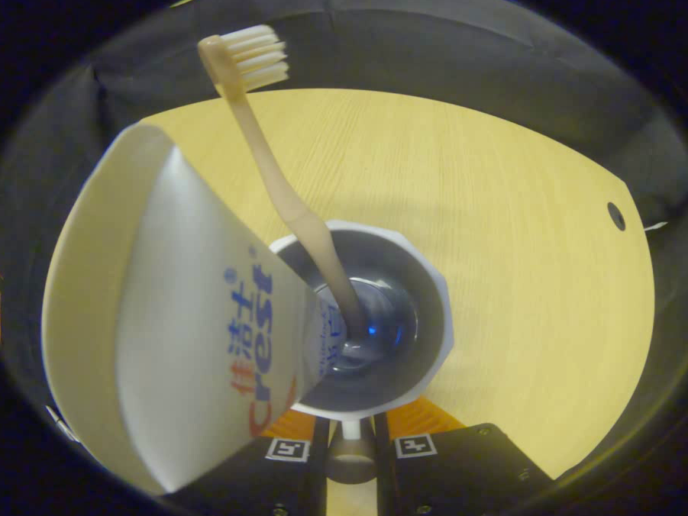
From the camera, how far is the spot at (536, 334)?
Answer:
The range from the camera to the spot at (536, 334) is 0.175 meters.
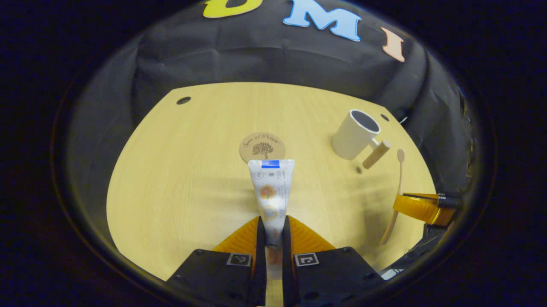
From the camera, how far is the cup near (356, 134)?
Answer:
The range from the camera to the cup near (356, 134) is 0.248 meters.
